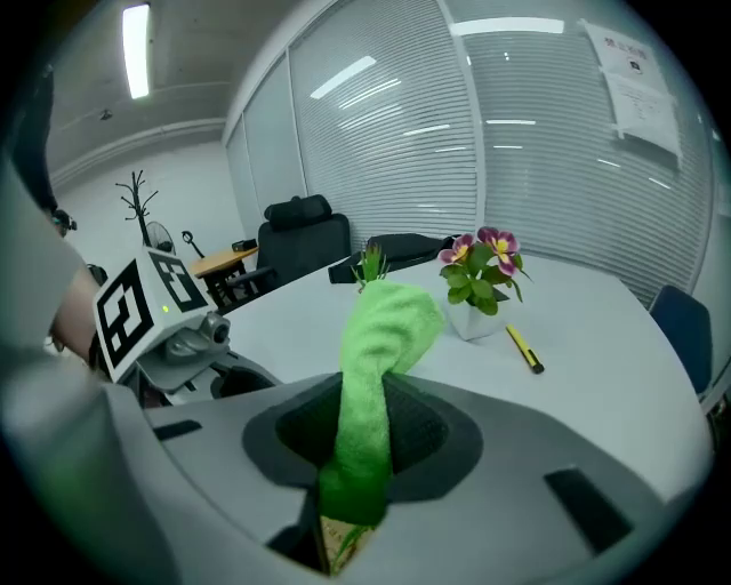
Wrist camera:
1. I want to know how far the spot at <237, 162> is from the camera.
About 1.741 m.
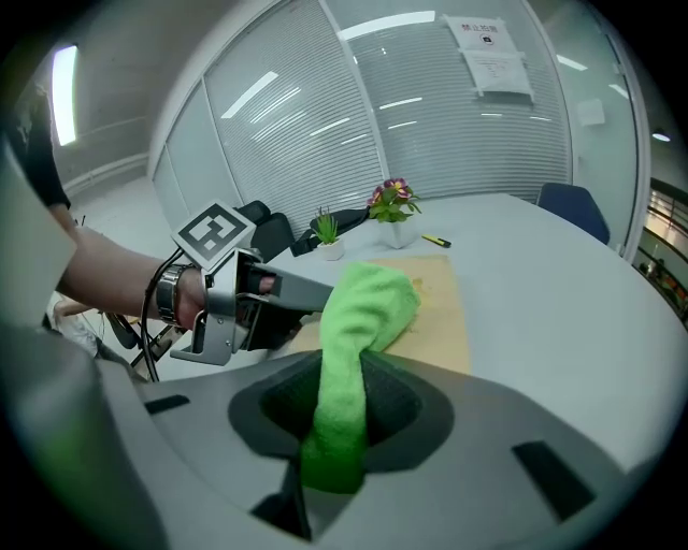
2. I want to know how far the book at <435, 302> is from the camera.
About 0.139 m.
